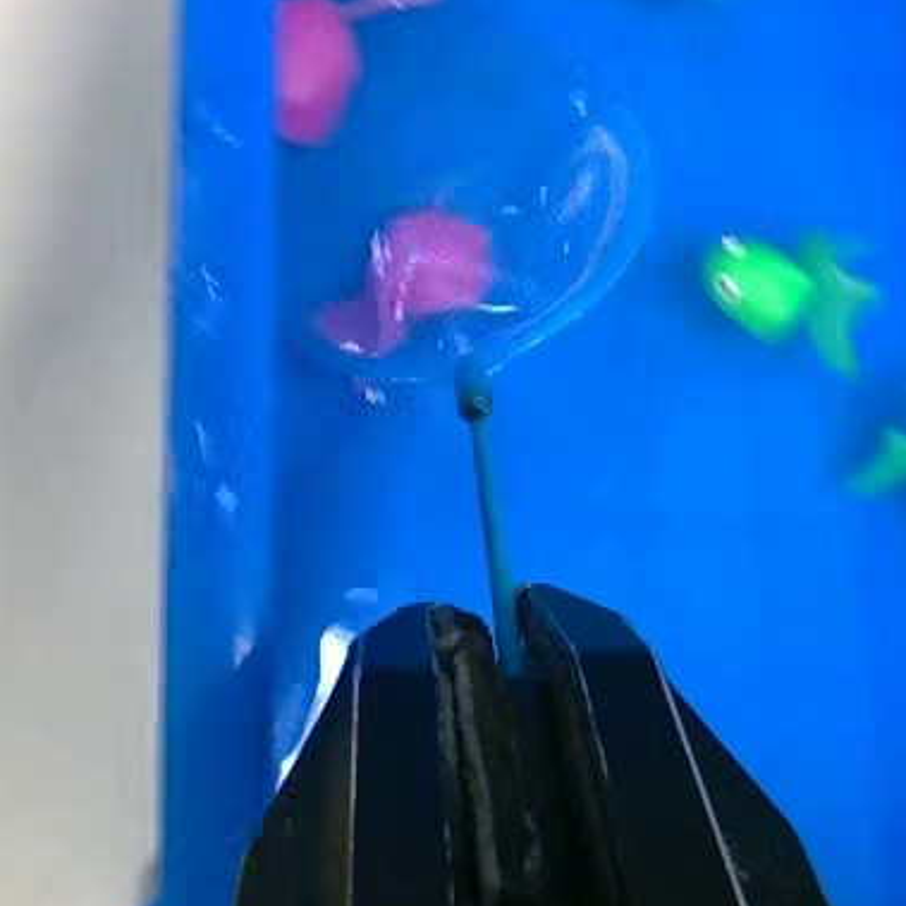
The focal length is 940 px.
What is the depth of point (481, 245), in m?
0.16
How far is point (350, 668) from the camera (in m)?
0.07
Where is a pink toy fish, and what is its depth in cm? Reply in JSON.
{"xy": [429, 261], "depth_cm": 15.9}
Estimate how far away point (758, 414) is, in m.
0.18
